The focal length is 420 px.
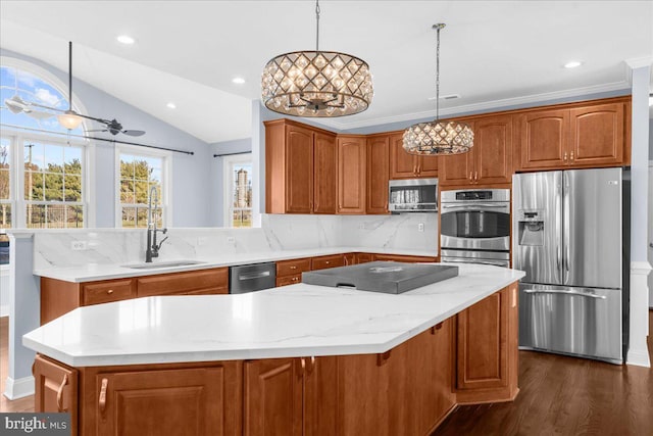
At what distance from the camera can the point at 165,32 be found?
3.02 metres

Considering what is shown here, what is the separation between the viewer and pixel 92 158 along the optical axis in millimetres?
6496

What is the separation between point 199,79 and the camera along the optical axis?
402 cm

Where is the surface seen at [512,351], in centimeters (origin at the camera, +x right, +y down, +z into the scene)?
(126, 90, 287)

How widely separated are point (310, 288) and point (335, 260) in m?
2.63

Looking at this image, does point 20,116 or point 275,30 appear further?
point 20,116

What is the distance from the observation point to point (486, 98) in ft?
15.0

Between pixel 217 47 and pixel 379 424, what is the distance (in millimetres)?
2862

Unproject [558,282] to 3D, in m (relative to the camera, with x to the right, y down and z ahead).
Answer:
(2.14, 0.59, 3.92)

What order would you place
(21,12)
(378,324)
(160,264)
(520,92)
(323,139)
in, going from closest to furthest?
(378,324), (21,12), (160,264), (520,92), (323,139)

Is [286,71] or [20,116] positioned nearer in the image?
[286,71]

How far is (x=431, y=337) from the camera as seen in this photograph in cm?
234

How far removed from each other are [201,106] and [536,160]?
16.2 feet

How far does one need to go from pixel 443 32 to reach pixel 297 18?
1038 mm

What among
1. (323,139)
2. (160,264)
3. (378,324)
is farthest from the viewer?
(323,139)

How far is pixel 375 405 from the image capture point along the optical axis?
1.85m

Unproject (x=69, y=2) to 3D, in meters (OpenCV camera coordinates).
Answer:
(-1.58, -1.32, 2.61)

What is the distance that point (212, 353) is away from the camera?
117 cm

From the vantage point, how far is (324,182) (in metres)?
5.15

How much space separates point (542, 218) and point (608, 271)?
2.29 ft

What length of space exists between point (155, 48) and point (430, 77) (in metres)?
2.38

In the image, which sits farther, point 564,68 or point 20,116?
point 20,116

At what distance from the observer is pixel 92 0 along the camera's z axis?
258 cm
